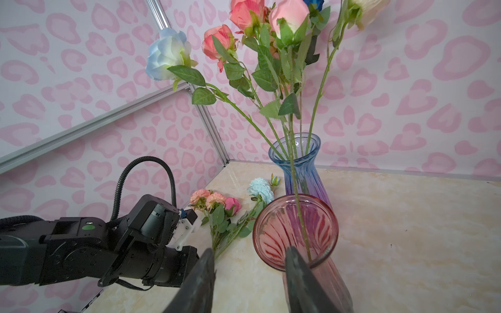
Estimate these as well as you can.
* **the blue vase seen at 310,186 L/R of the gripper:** Right
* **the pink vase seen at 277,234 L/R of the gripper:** Right
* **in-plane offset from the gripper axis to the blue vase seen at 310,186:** 5.0 in right; 4.7 in down
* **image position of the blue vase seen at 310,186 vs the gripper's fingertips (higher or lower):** Higher
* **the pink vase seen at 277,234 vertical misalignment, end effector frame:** 4.3 in down
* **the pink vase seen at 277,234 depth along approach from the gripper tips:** 4.3 in
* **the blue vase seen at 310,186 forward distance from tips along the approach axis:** 8.9 in
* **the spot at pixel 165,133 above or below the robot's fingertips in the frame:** Above
